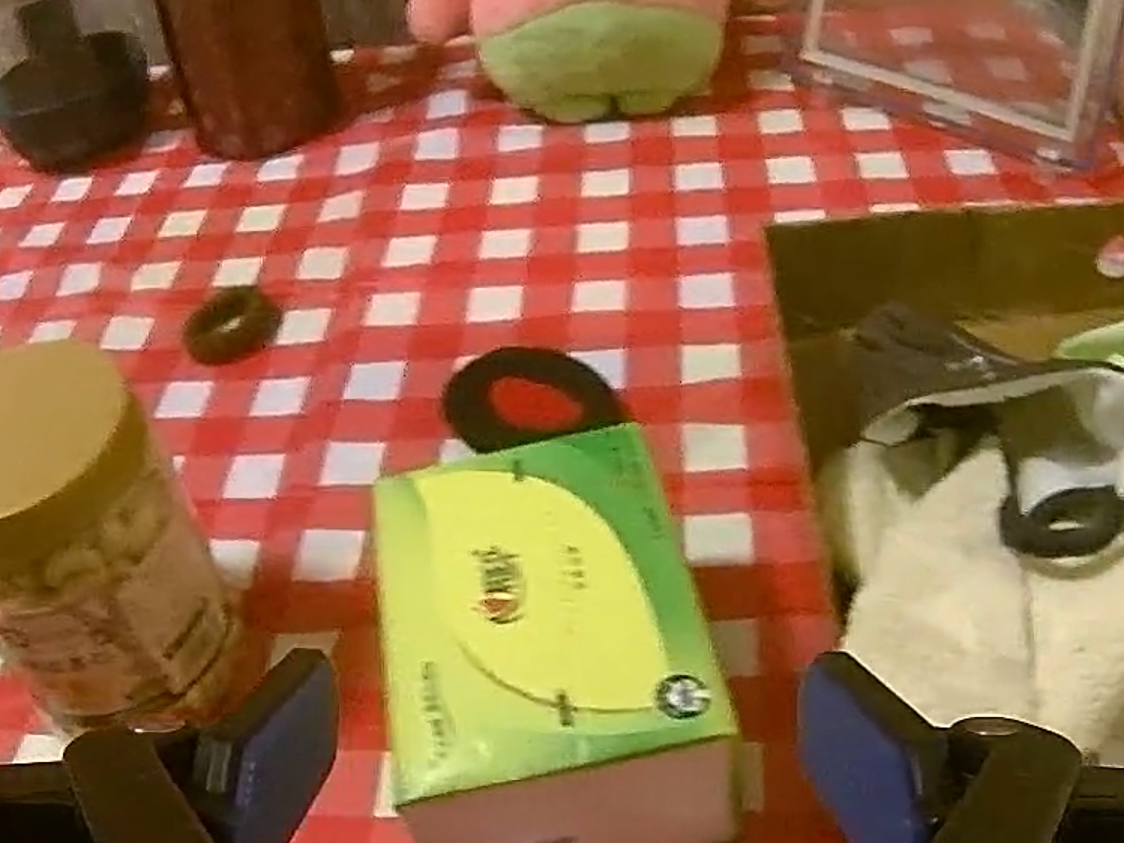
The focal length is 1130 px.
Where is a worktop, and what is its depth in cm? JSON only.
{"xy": [644, 206], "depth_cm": 63.6}
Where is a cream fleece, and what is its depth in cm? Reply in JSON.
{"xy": [1009, 599], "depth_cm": 32.9}
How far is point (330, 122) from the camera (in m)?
0.758
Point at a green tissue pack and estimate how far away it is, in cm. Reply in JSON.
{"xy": [557, 609], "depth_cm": 33.2}
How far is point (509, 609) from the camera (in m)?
0.334
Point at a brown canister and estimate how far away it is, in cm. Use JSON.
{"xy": [234, 18], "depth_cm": 68.1}
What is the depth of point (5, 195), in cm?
74.7
